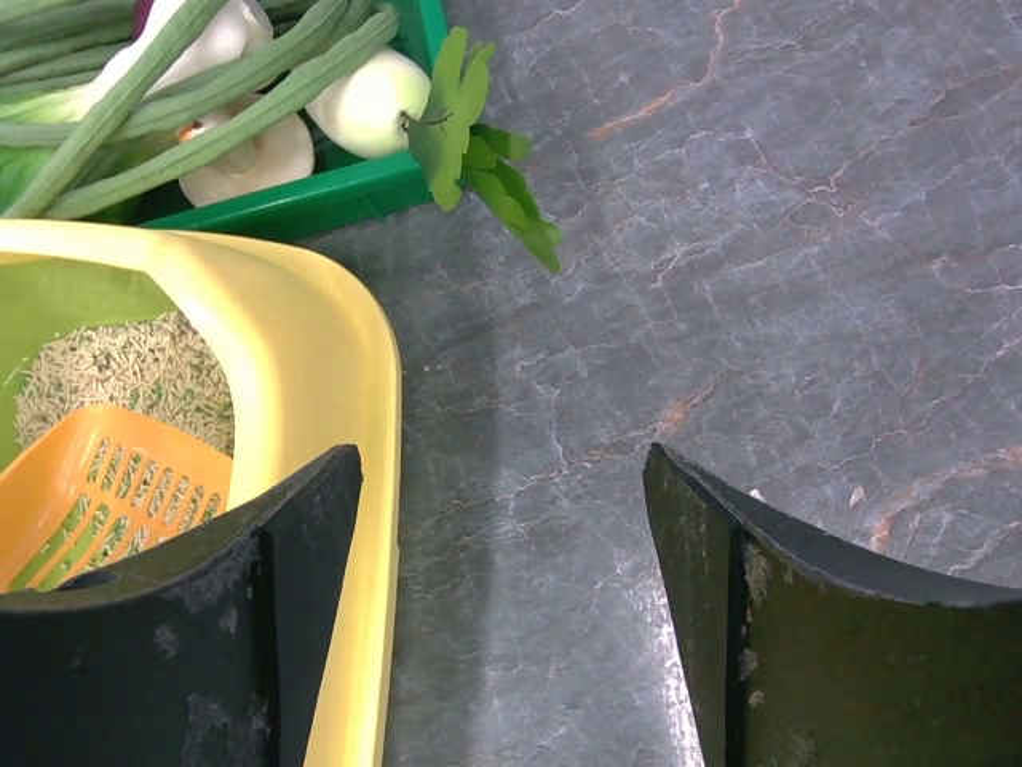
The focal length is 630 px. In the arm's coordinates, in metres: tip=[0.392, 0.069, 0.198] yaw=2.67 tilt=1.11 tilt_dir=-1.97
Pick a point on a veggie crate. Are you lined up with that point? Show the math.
Veggie crate: pixel (348, 190)
Spot straight below the gripper: (555, 496)
Error right in the picture ≈ -0.092 m
Error up in the picture ≈ 0.148 m
Picture right, in the arm's axes = (cos(yaw), sin(yaw)) = (cos(2.67), sin(2.67)) = (-0.891, 0.454)
Picture up, in the arm's axes = (-sin(yaw), cos(yaw)) = (-0.454, -0.891)
Move = error right * picture right + error up * picture up = -0.092 * (-0.891, 0.454) + 0.148 * (-0.454, -0.891) = (0.015, -0.174) m
Goal = tip + move = (0.392, 0.069) + (0.015, -0.174) = (0.407, -0.105) m
Length of the move = sqrt(0.015^2 + (-0.174)^2) = 0.175 m
Lined up (within 0.02 m)? 0.175 >= 0.02, so no
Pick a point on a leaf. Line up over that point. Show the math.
Leaf: pixel (508, 144)
Spot straight below the gripper: (555, 496)
Error right in the picture ≈ -0.008 m
Error up in the picture ≈ 0.148 m
Picture right, in the arm's axes = (cos(yaw), sin(yaw)) = (cos(2.67), sin(2.67)) = (-0.891, 0.454)
Picture up, in the arm's axes = (-sin(yaw), cos(yaw)) = (-0.454, -0.891)
Move = error right * picture right + error up * picture up = -0.008 * (-0.891, 0.454) + 0.148 * (-0.454, -0.891) = (-0.060, -0.135) m
Goal = tip + move = (0.392, 0.069) + (-0.060, -0.135) = (0.332, -0.066) m
Length of the move = sqrt((-0.060)^2 + (-0.135)^2) = 0.148 m
Lined up before moving (within 0.02 m)? 0.148 >= 0.02, so no
